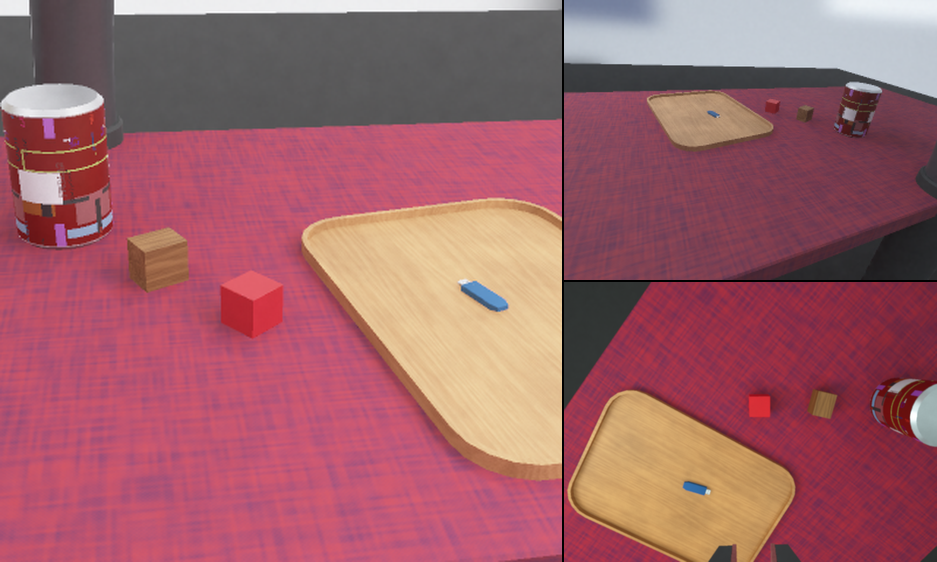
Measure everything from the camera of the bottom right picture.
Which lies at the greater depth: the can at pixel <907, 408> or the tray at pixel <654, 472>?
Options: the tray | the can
the tray

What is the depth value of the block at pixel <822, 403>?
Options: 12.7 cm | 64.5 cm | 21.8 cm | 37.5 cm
37.5 cm

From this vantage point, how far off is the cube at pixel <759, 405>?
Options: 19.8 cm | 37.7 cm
37.7 cm

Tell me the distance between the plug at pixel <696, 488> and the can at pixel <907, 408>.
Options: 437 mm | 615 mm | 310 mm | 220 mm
310 mm

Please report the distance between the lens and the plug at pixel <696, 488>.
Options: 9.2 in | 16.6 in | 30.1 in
16.6 in

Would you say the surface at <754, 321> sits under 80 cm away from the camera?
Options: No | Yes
Yes

